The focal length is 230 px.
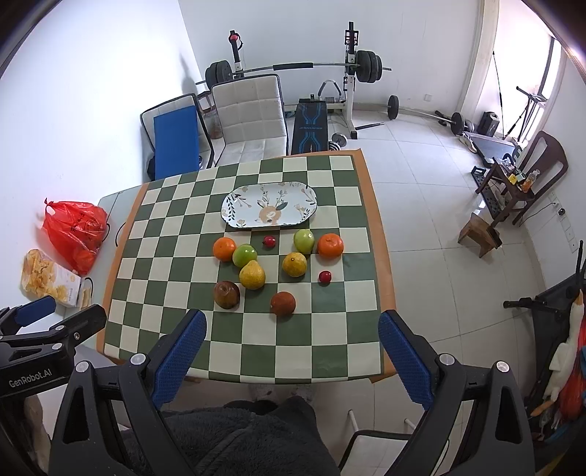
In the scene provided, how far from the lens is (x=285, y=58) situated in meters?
1.594

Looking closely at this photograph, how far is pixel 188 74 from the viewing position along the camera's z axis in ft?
4.897

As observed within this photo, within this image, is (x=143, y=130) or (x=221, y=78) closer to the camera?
(x=143, y=130)

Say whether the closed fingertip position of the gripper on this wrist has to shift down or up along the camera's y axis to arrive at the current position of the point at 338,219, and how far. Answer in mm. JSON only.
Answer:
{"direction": "up", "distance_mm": 118}

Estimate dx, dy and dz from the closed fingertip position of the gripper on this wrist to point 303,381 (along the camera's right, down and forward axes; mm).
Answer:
(27, 258, 309)

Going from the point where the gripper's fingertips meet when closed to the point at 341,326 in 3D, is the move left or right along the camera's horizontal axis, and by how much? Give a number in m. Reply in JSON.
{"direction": "right", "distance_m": 0.112}

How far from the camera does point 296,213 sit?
626 mm

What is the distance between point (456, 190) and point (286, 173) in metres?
1.665

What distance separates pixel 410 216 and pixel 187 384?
1.819 meters

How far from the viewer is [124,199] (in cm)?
77.5

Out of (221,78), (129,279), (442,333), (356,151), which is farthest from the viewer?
(221,78)

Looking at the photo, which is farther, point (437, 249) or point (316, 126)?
point (316, 126)

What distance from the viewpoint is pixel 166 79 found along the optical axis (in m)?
1.194

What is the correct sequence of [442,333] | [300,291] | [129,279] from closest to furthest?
[300,291], [129,279], [442,333]

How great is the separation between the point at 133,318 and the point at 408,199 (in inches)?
69.74

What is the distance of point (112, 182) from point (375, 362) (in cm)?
139.2

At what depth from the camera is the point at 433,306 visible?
45.07 inches

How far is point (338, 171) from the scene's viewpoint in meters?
0.700

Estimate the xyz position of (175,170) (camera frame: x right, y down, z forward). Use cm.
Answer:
(-67.7, -45.6, 114.9)

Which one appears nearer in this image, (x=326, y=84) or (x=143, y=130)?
(x=143, y=130)

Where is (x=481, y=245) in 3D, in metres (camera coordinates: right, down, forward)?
(1.337, -0.021, 1.177)

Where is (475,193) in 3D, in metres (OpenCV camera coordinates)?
(1.659, -0.495, 1.488)

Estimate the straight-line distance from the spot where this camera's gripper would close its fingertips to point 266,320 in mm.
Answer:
404

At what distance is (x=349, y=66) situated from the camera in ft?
4.661

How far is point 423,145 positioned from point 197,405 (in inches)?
109.80

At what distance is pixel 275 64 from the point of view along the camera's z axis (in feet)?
5.420

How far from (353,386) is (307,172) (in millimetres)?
1054
